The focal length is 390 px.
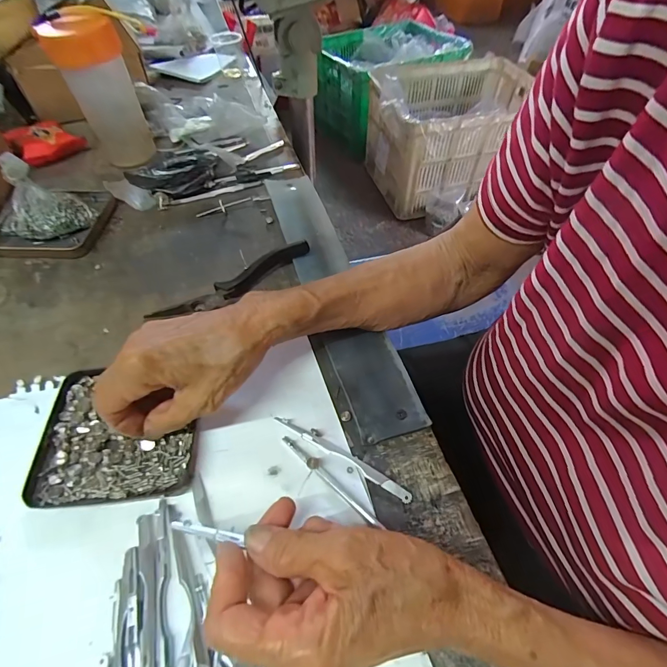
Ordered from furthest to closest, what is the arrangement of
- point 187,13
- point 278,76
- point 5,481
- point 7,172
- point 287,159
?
point 187,13 > point 278,76 > point 287,159 > point 7,172 > point 5,481

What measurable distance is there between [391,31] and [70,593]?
241.9 centimetres

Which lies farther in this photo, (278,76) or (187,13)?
(187,13)

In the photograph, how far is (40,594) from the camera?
210 mm

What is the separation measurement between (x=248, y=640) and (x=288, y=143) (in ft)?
1.78

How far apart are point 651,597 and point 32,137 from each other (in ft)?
2.43

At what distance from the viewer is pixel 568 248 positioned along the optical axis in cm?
20.7

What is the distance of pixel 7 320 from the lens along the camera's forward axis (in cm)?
33.8

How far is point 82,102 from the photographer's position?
45.0 cm

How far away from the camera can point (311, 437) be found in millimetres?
260

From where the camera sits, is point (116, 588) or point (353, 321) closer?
point (116, 588)

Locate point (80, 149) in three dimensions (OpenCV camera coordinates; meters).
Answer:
(-0.340, -0.247, 0.531)

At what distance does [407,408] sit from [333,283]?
10.4 cm

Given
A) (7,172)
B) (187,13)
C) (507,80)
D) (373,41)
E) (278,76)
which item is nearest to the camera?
(7,172)

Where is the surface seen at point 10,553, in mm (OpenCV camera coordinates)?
(-180, 123, 218)

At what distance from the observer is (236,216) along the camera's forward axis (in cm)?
43.4

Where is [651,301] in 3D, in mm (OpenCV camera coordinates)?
(141, -14, 169)

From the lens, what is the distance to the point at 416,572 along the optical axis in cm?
15.9

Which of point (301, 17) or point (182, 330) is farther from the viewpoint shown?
point (301, 17)

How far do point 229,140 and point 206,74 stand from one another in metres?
0.27

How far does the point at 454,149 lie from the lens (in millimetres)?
1337

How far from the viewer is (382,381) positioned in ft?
0.94

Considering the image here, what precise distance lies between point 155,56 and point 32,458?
0.80 meters
